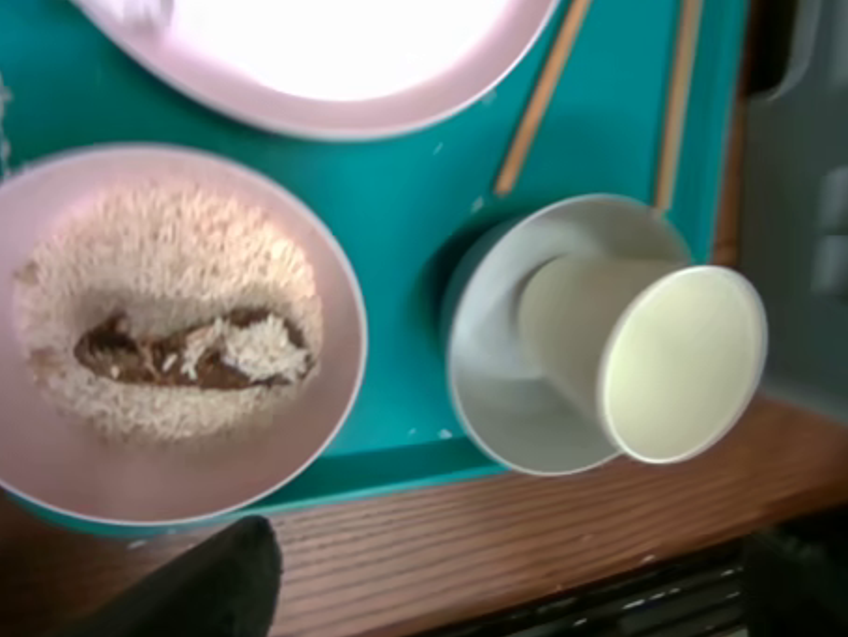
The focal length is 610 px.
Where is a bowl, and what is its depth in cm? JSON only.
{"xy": [120, 484], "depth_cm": 20.0}
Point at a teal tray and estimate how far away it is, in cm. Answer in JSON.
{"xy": [396, 191], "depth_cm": 24.4}
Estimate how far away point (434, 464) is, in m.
0.278
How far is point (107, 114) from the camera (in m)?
0.197
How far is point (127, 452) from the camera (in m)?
0.207
